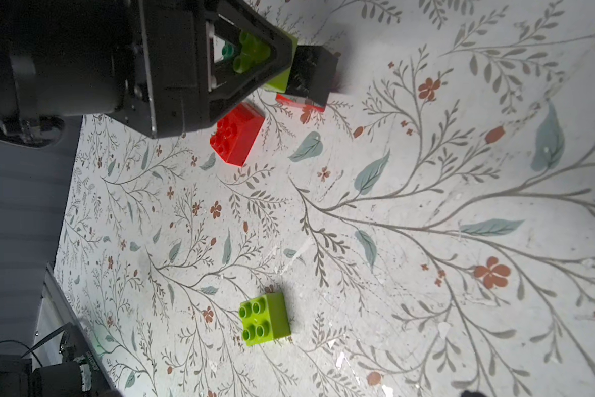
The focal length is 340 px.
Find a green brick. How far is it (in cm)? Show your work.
Pixel: (265, 322)
Edge pixels: (242, 324), (286, 313)
Span in pixels = sqrt((286 - 242)**2 + (324 - 313)**2) = 45 px
Actual span ~ 3.7 cm
Distance from the camera = focal length * actual span / span in pixels = 340 * 3.7 / 45 = 28.0 cm
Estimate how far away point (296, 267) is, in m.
0.267
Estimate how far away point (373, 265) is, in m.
0.224
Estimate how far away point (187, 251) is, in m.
0.367
